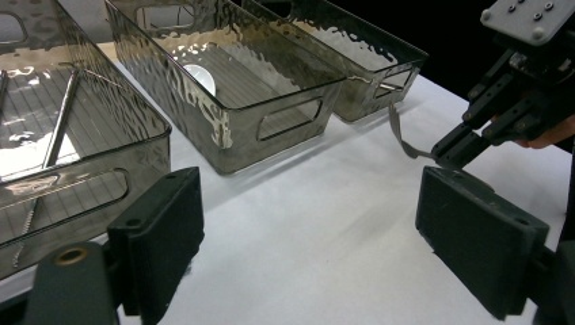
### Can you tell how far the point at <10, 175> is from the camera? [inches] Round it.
About 9 inches.

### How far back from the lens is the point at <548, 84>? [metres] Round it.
About 0.22 metres from the camera.

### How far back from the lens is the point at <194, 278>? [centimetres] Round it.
20 centimetres or so.

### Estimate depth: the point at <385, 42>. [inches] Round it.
That's 18 inches.

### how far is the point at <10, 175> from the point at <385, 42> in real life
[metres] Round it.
Roughly 0.48 metres.

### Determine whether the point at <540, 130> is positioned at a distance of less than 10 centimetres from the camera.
no

